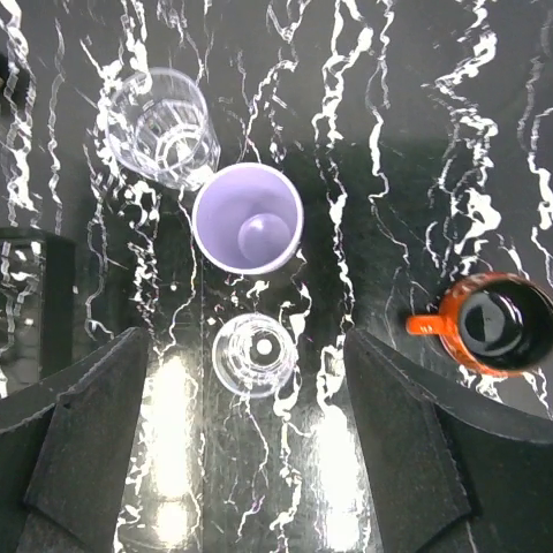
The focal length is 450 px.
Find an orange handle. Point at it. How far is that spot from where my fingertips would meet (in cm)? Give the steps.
Where the fingertips would meet: pixel (244, 340), depth ≈ 14.9 cm
Orange handle: pixel (421, 325), depth ≈ 34.3 cm
Forward = object depth - fingertip depth = 34.3 - 14.9 = 19.4 cm
Right of the fingertips ≈ 13.2 cm
Down from the fingertips ≈ 1.4 cm
Distance = √(forward² + right² + down²) = √(19.4² + 13.2² + 1.4²) = 23.5 cm
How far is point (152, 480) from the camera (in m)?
0.42
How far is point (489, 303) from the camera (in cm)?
37.7
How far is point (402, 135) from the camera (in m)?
0.41
